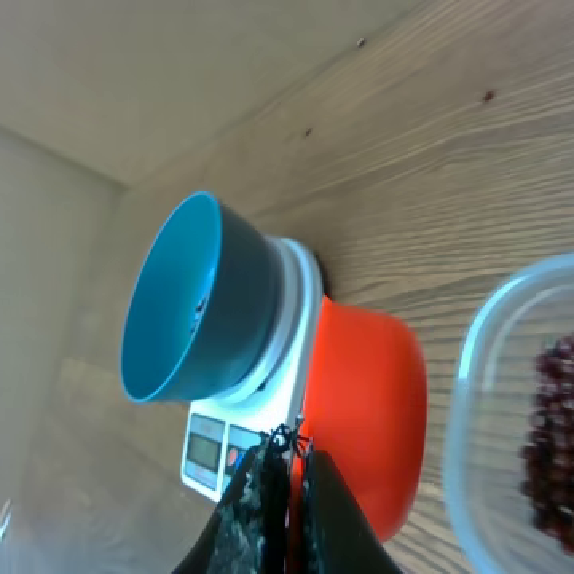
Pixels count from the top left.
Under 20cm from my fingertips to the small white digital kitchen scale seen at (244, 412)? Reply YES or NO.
NO
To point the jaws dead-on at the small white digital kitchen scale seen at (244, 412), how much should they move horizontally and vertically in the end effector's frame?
left 4.6cm, down 18.7cm
